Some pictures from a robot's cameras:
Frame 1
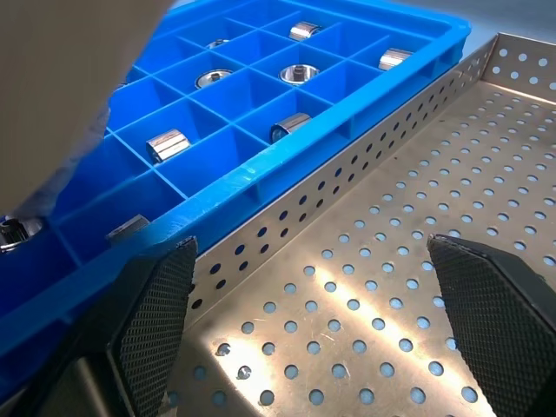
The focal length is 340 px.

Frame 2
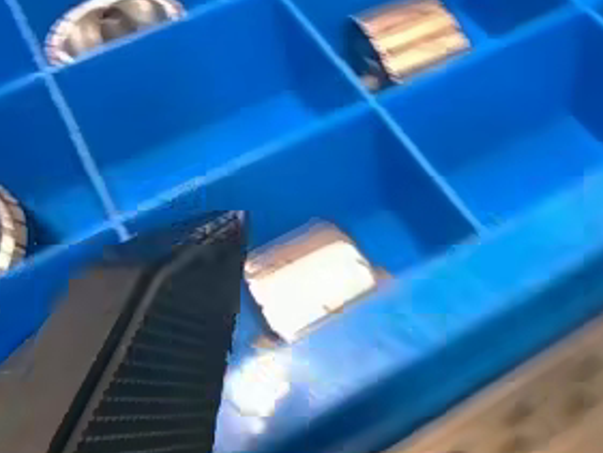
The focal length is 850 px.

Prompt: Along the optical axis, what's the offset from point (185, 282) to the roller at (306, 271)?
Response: around 3.3 inches

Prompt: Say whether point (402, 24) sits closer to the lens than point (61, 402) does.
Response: no

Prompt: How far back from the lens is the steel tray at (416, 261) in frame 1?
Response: around 8.0 inches

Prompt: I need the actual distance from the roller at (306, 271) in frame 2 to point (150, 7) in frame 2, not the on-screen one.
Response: around 3.6 inches

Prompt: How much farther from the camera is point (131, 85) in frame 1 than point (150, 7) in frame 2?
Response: 1.8 inches

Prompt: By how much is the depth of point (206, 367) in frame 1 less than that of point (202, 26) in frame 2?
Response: 1.2 inches

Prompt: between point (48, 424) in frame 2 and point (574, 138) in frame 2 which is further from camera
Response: point (574, 138) in frame 2

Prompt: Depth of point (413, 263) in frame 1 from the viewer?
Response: around 8.0 inches

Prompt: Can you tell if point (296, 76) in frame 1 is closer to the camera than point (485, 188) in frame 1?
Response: no

